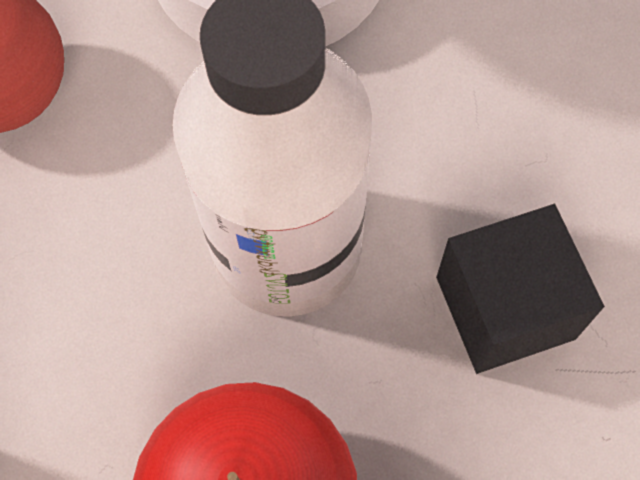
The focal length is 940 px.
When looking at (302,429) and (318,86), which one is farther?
(302,429)

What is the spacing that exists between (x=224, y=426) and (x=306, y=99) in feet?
0.314

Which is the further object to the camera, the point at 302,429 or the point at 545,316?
the point at 545,316

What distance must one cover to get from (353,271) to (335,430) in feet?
0.236

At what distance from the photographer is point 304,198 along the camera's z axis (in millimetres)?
250

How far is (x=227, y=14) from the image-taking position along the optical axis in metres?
0.225

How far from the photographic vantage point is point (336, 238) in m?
0.287

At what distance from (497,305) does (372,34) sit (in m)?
0.139

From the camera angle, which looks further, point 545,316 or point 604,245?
point 604,245

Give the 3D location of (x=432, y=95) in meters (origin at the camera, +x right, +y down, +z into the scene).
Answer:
(0.045, -0.057, 0.372)

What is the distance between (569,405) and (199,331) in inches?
5.21

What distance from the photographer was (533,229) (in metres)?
0.309

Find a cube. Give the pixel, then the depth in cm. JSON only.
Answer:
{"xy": [517, 288], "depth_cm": 30.1}

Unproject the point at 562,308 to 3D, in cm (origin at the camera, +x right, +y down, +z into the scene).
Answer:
(7.7, 2.2, 29.8)

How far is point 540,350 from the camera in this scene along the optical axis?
32.9 centimetres

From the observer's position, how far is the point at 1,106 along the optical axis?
13.07 inches

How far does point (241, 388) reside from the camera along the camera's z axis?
27.9cm

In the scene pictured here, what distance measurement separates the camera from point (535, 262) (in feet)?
0.998
